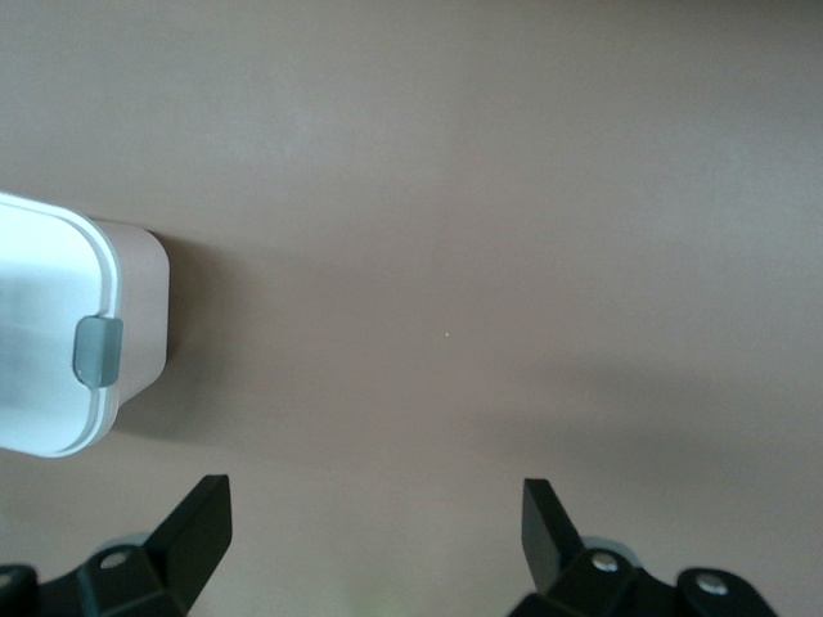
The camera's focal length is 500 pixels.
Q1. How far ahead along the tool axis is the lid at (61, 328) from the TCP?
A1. 0.289 meters.

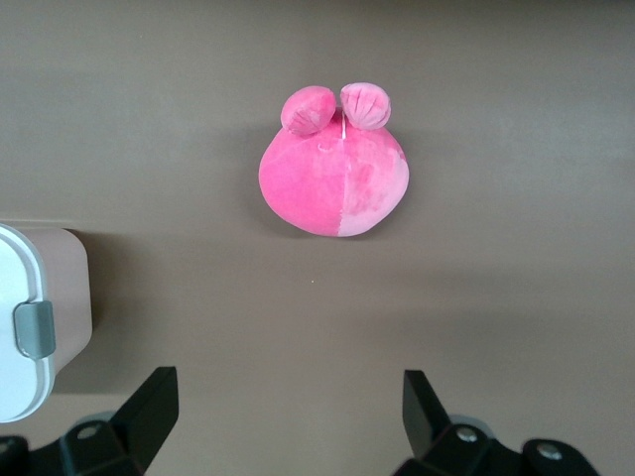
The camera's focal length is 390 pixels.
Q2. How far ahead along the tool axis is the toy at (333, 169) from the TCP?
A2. 0.269 meters.

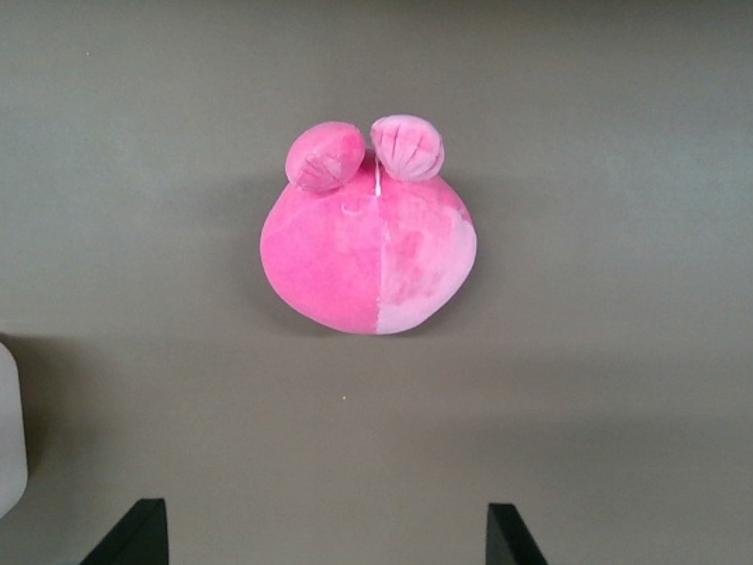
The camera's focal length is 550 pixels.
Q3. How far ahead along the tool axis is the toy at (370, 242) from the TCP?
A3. 0.258 meters.

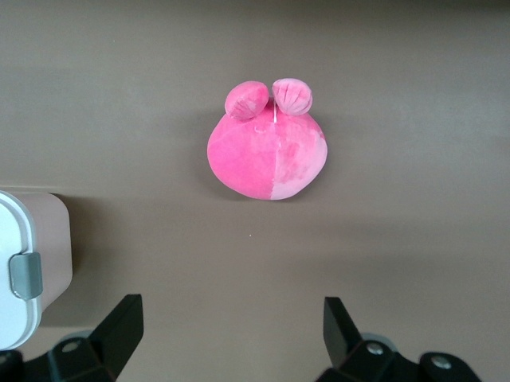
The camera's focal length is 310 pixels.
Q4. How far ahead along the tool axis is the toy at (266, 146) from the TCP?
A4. 0.269 meters.

